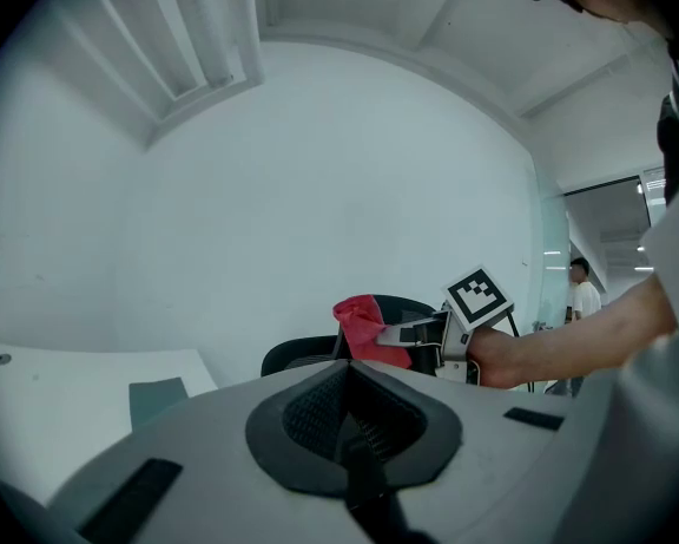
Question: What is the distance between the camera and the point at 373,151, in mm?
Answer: 715

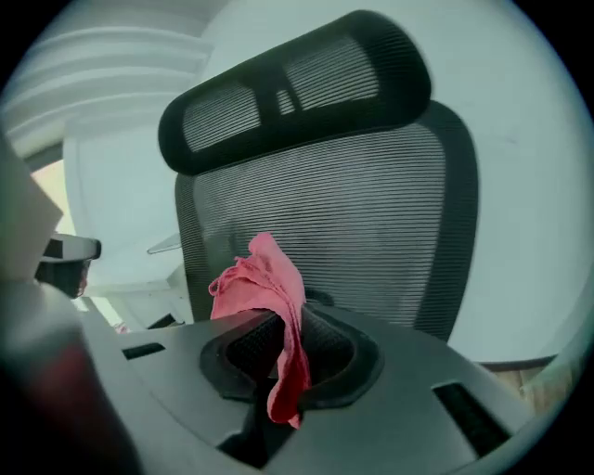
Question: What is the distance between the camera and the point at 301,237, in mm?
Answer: 172

